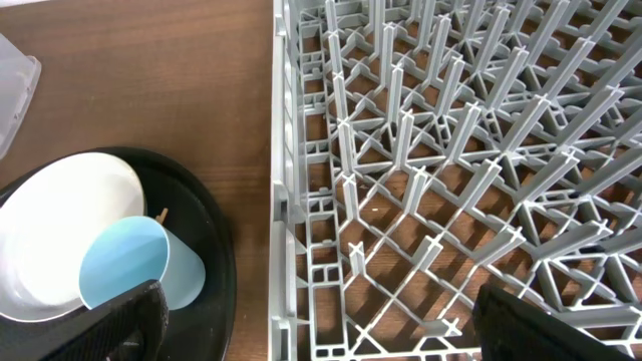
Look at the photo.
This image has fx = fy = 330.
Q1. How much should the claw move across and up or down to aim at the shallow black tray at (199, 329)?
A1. Roughly 11.3 cm to the left and 18.4 cm down.

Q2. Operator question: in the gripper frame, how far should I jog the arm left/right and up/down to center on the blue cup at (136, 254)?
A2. The alignment correction needed for the blue cup at (136, 254) in the tool frame is 16.6 cm to the left and 11.3 cm down.

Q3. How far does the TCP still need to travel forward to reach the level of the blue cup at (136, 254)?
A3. Approx. 16.6 cm.

